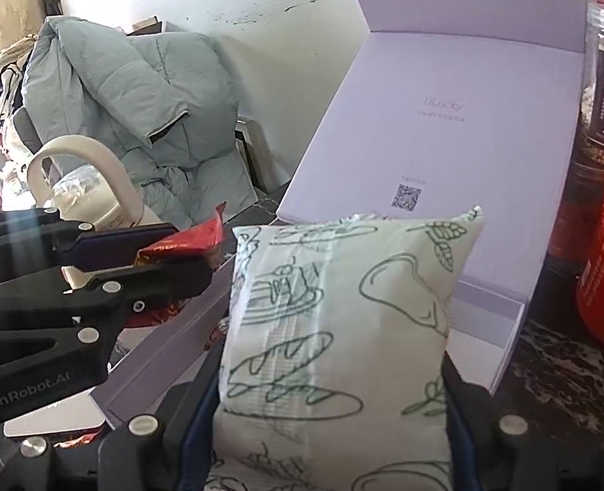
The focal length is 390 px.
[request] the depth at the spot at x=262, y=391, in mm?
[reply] 83 mm
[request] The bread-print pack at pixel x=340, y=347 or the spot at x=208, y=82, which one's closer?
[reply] the bread-print pack at pixel x=340, y=347
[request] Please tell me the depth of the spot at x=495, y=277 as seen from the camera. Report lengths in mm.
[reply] 240 mm
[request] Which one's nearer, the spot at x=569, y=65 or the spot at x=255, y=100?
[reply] the spot at x=569, y=65
